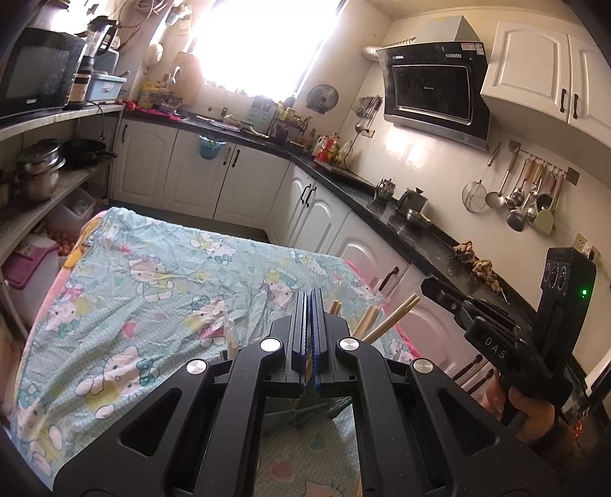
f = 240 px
Operator: What's the distance from my viewpoint to the spot at pixel <247, 198>? A rough figure will do. Reply in plain English.
Robot: In camera coordinates, the spot at pixel <247, 198> has a depth of 65 inches.
Operator: Please report the distance between the lens and the spot at pixel <170, 326>. A rough figure will do. Reply in plain English.
Robot: The camera sees the spot at pixel <170, 326> at a depth of 12 inches.
Operator: Which of the two, the spot at pixel <346, 252> or the spot at pixel <254, 165>, is further from the camera? Reply in plain English.
Robot: Given the spot at pixel <346, 252> and the spot at pixel <254, 165>, the farther one from the lens is the spot at pixel <254, 165>.
Operator: Estimate the camera's range to the spot at pixel <130, 335>. A rough figure will do. Reply in plain English.
Robot: The scene depth at the spot at pixel <130, 335> is 10 inches.
Operator: Give me the depth of the spot at pixel <395, 202>. A rough figure will do. Reply in plain English.
Robot: The scene depth at the spot at pixel <395, 202> is 56 inches.
